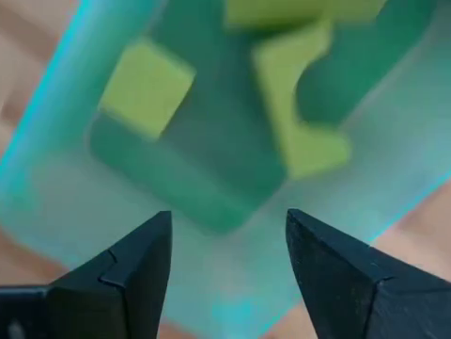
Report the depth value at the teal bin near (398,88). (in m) 0.153
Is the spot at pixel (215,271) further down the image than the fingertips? yes
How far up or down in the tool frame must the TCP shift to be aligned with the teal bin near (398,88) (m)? 0.041 up
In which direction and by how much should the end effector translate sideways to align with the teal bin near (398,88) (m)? 0.089 right
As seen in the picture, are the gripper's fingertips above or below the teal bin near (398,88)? below
